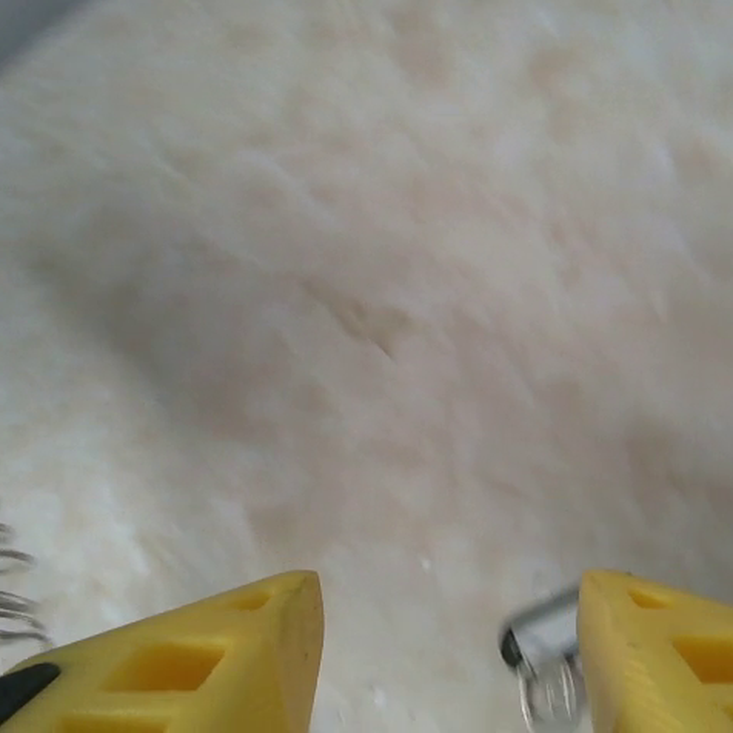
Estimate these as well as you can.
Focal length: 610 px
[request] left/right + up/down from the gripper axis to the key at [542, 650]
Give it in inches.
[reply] 1.5 inches to the right and 5.1 inches down
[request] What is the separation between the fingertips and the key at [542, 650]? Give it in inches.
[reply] approx. 6.5 inches
